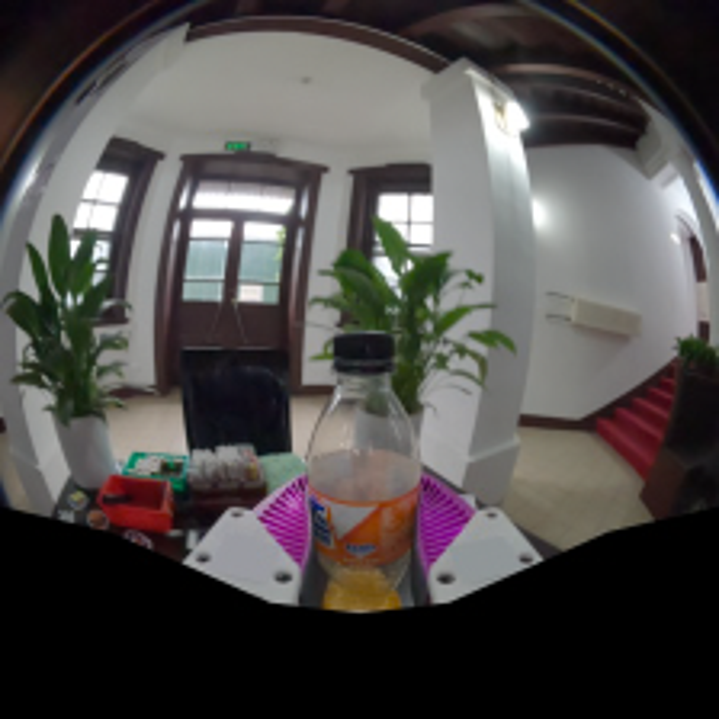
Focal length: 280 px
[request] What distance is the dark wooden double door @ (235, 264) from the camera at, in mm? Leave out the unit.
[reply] 3195
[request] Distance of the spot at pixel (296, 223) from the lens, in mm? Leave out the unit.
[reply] 3279
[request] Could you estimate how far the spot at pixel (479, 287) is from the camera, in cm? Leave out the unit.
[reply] 107
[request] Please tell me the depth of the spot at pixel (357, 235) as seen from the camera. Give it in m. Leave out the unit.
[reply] 3.36
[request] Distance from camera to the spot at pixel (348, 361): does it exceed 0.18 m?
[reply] No
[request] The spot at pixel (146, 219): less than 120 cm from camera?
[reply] No
